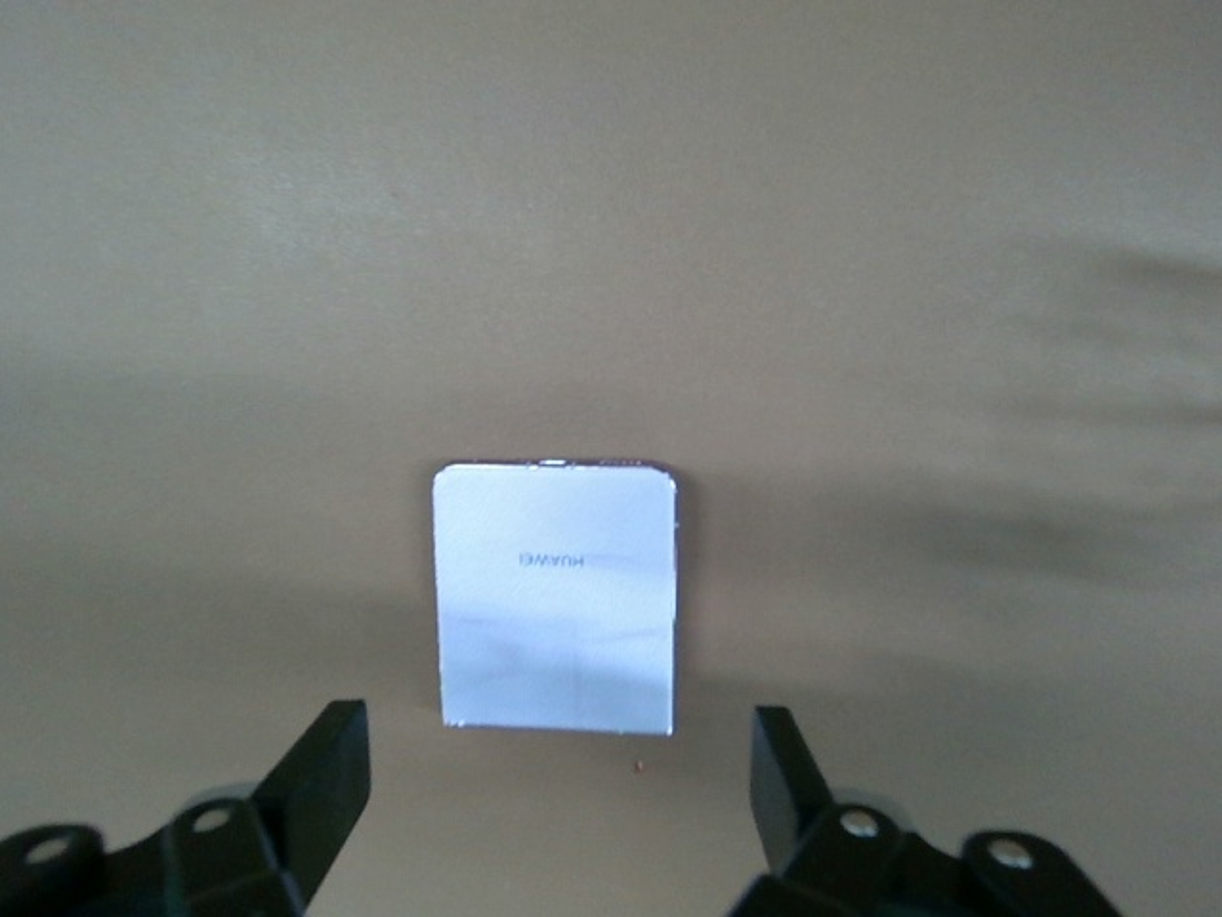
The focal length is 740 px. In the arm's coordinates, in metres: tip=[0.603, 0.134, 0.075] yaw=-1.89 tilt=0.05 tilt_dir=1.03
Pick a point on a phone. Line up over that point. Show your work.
Phone: pixel (554, 549)
Going straight down, the gripper lands at: (589, 631)
Gap right in the image ~ -0.010 m
Gap up in the image ~ 0.026 m
Image right, in the arm's axes = (cos(yaw), sin(yaw)) = (cos(-1.89), sin(-1.89)) = (-0.314, -0.949)
Image up, in the arm's axes = (-sin(yaw), cos(yaw)) = (0.949, -0.314)
Move = gap right * image right + gap up * image up = -0.010 * (-0.314, -0.949) + 0.026 * (0.949, -0.314) = (0.028, 0.001) m
New position = tip + move = (0.603, 0.134) + (0.028, 0.001) = (0.631, 0.135) m
Length of the move = sqrt(0.028**2 + 0.001**2) = 0.028 m
Already lined up (within 0.02 m)? 0.028 >= 0.02, so no
